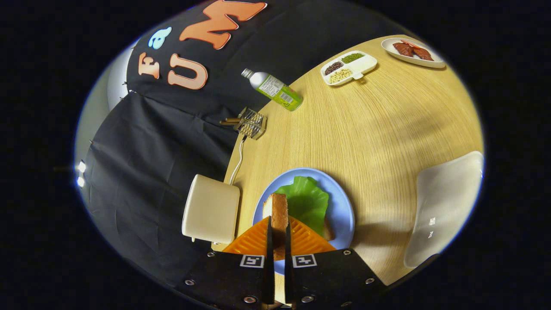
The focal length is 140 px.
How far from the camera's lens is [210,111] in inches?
36.63

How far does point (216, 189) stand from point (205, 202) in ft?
0.191

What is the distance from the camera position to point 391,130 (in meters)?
0.148

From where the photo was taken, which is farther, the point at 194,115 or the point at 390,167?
the point at 194,115

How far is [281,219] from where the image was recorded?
0.126m

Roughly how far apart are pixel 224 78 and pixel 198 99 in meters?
0.334

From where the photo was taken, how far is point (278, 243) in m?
0.109

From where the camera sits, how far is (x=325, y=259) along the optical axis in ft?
0.198

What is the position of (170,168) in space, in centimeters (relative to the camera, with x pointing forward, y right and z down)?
(81.3, -80.0, 7.1)

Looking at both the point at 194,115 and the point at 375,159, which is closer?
the point at 375,159

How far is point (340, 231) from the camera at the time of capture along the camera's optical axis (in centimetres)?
13.9

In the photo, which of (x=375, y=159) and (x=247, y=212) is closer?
(x=375, y=159)

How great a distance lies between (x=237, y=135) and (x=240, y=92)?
44.6 cm

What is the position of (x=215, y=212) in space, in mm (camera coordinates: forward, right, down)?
(341, -176, 167)

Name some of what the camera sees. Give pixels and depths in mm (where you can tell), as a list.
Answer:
- small wire rack (251,122)
- blue plate (344,211): 147 mm
- bottle (275,90): 326 mm
- white tray (443,207)
- cream toaster (211,213): 331 mm
- wooden table (387,129): 153 mm

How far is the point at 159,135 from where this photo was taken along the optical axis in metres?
0.796

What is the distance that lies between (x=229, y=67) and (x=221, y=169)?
842 mm

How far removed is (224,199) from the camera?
0.378 meters
